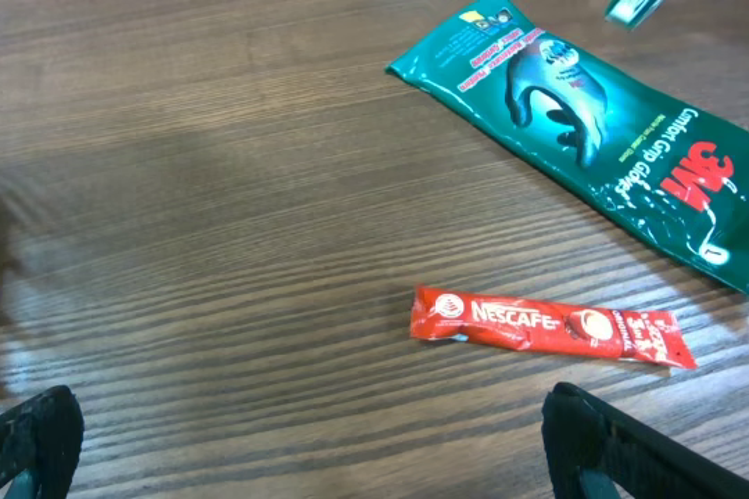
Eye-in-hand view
Prompt: Quick sanity check: is the green packet near x=648, y=157 closer than 40 cm to the end effector tips?
Response: yes

Prompt: Which way should I jog the tool to line it up with the red sachet near x=500, y=320, left or right?
Response: right

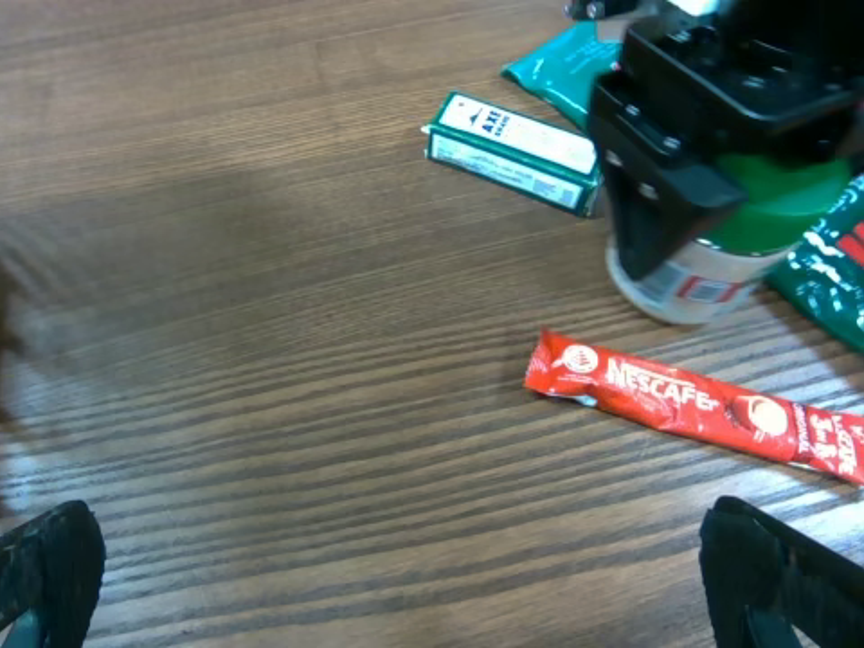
Prompt: Quick sanity check: is the small box near x=488, y=141 closer than 40 cm to the end effector tips?
Response: yes

Prompt: Which way should I jog the tool to line it up with the lid near x=792, y=195, left or right?
Response: right

